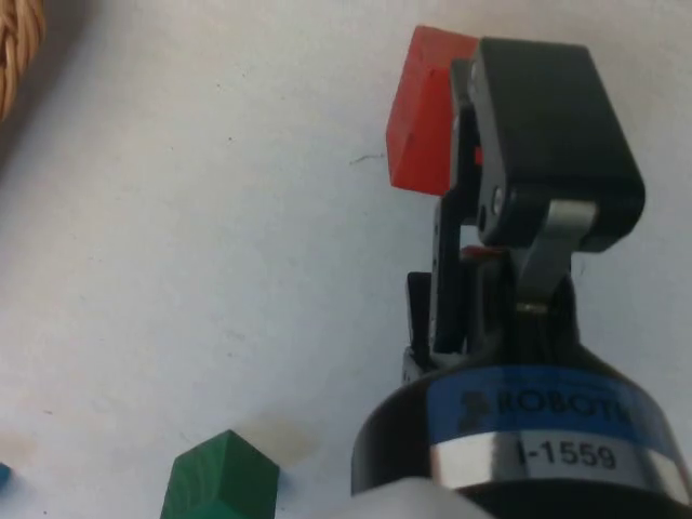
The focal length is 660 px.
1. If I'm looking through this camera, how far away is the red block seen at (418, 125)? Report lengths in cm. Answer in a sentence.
The red block seen at (418, 125) lies at roughly 23.9 centimeters from the camera.
